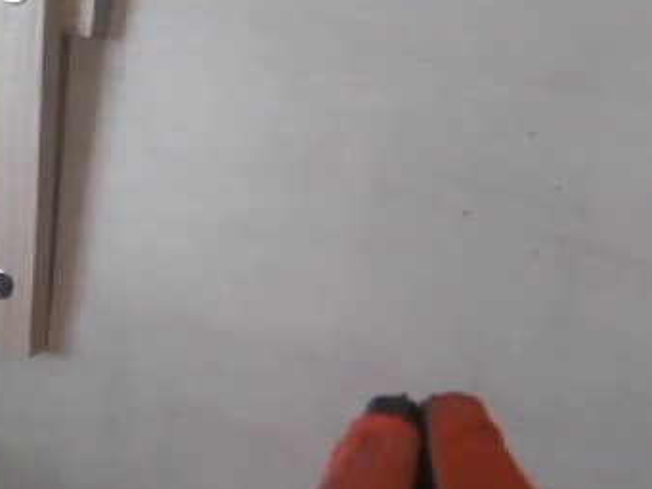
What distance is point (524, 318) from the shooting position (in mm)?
216

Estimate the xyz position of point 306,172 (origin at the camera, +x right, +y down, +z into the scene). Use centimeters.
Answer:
(-0.5, -1.8, 23.3)

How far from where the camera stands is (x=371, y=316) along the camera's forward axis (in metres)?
0.23

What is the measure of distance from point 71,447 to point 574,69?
0.537 ft

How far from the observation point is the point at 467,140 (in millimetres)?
218

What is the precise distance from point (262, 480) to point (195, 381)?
0.100ft

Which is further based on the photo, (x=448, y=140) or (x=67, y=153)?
(x=67, y=153)

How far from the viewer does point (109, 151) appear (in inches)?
9.94

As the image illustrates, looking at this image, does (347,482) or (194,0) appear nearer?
(347,482)

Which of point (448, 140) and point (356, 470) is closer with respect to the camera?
point (356, 470)

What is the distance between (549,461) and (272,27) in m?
0.12

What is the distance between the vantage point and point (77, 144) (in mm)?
256

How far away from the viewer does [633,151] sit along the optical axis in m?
0.20

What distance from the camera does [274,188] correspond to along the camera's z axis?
0.24m

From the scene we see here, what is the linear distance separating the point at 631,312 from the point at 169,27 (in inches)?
5.29

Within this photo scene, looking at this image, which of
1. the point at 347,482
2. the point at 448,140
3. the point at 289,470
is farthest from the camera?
the point at 289,470

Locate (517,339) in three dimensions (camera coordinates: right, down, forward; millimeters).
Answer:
(44, 22, 217)

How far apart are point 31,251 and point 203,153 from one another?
0.165 feet

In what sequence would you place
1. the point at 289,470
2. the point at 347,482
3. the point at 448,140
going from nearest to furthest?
the point at 347,482
the point at 448,140
the point at 289,470

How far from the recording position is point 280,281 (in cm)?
23.8

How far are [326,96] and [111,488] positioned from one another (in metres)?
0.12

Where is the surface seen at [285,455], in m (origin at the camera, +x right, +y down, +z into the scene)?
(-0.010, 0.053, 0.241)

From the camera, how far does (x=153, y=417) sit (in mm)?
253
